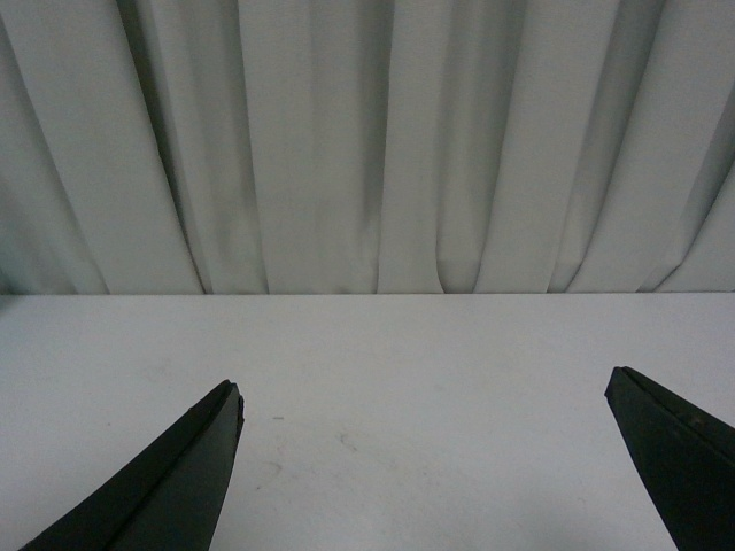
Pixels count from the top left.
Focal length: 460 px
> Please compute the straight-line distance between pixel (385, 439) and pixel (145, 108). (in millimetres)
400
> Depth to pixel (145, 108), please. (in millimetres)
460
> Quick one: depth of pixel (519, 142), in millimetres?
461
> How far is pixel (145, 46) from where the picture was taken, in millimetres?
438
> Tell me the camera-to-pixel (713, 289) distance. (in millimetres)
602
